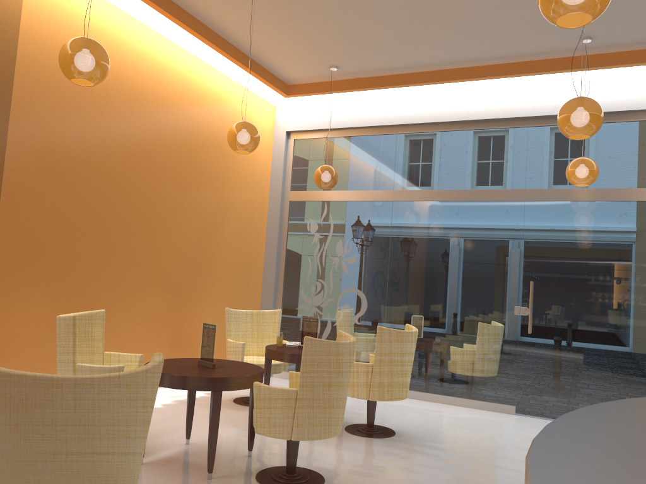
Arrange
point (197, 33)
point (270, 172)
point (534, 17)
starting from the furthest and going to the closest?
1. point (270, 172)
2. point (197, 33)
3. point (534, 17)

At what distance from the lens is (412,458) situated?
4.52 m

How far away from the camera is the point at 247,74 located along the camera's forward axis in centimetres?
695

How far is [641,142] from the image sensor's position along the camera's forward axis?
618 centimetres

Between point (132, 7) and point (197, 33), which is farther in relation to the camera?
point (197, 33)

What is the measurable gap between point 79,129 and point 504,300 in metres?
4.93

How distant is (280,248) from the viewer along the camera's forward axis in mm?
7984

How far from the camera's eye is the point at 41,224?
15.5 feet

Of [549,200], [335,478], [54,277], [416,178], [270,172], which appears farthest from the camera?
[270,172]

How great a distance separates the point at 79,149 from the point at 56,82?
601 mm

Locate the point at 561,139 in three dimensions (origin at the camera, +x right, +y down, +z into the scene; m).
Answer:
(2.78, -1.20, 6.54)

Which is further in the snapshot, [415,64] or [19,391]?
[415,64]

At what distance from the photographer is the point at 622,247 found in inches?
242

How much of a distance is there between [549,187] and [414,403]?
3018 mm

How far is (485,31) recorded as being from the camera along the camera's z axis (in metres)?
5.64

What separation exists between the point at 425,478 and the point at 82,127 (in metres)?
4.15

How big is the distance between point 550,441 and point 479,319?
592cm

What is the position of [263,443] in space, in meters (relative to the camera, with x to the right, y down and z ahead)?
(-0.50, 1.68, 4.65)

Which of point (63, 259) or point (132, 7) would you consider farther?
point (132, 7)

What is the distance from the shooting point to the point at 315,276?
7714mm

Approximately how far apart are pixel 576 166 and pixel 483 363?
256 centimetres

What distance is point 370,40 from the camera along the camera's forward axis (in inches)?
237

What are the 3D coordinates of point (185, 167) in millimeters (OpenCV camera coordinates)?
(-1572, -852, 6379)
